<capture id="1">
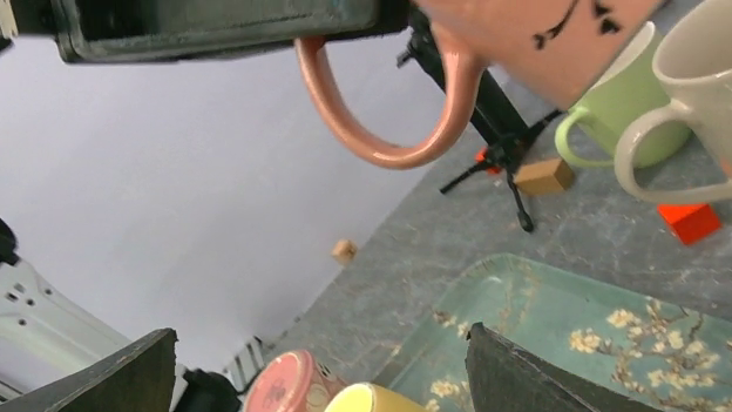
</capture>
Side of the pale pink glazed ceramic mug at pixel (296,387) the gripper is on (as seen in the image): right
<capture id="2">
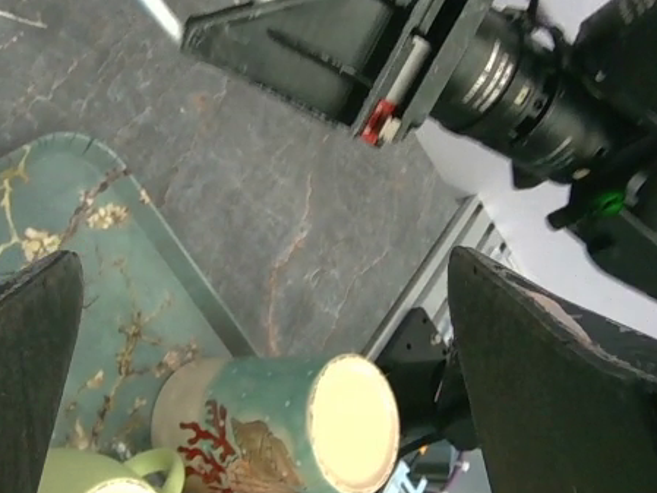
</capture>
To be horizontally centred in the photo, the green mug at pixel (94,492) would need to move right.
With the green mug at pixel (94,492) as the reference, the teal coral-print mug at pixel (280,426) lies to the right in the picture.
